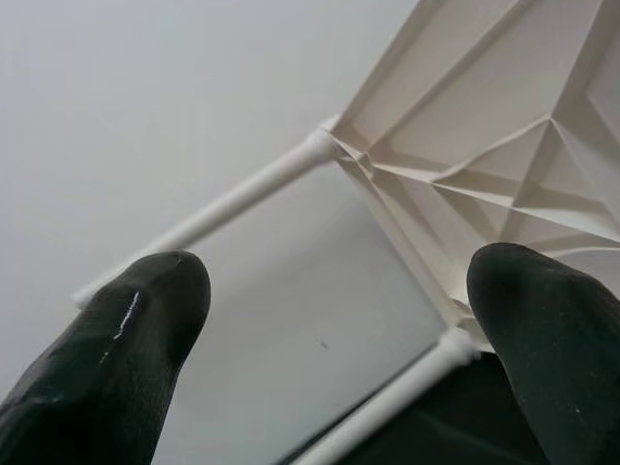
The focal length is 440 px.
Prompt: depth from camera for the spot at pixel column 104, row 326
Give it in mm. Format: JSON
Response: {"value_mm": 65}

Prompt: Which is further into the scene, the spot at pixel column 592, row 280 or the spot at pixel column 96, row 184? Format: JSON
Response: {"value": "spot at pixel column 96, row 184"}

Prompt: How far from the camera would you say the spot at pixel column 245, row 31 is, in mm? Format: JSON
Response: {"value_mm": 532}

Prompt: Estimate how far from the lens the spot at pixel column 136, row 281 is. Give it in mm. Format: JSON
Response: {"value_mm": 75}

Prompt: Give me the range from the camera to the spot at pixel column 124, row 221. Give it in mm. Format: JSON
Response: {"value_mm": 542}

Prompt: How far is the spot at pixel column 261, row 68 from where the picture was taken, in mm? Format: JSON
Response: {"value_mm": 534}

